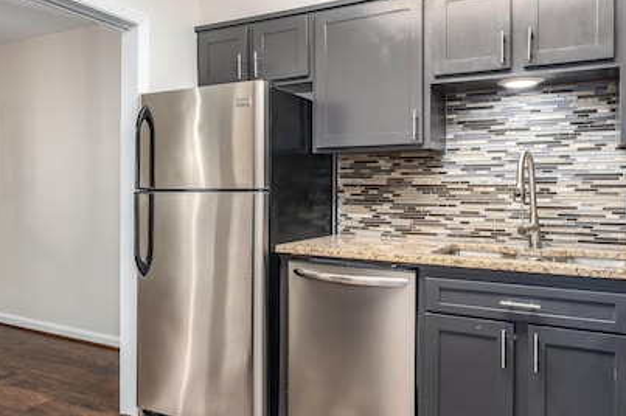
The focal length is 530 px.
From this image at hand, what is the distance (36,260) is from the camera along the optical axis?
15.1 feet

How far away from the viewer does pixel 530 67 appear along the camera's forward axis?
2.31m

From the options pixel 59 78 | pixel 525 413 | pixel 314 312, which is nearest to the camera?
pixel 525 413

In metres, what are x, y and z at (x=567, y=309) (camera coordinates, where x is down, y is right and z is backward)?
(0.37, 0.94, -1.95)

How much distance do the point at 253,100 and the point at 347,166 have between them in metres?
0.84

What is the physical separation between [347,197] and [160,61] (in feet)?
4.33

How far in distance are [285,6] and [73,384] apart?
2.66m

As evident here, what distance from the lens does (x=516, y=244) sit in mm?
2610

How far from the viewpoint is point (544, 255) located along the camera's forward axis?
7.97 ft

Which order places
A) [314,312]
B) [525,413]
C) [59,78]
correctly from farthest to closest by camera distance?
1. [59,78]
2. [314,312]
3. [525,413]

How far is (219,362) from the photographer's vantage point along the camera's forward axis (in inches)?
101

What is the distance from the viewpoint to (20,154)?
4.69 metres

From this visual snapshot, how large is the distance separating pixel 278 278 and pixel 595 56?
1.69 meters

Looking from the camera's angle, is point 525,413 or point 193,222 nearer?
point 525,413

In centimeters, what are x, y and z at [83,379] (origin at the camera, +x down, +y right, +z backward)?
(110, -148, -345)

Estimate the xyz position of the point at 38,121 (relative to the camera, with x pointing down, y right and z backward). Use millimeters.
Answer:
(-739, -2350, -4568)

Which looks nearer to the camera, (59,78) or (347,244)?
(347,244)

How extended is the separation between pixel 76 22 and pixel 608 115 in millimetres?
3782

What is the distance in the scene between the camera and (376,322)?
232 cm

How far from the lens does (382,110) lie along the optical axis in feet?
8.60

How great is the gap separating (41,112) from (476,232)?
12.3 feet

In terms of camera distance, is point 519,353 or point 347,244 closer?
point 519,353

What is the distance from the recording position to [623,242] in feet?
7.94
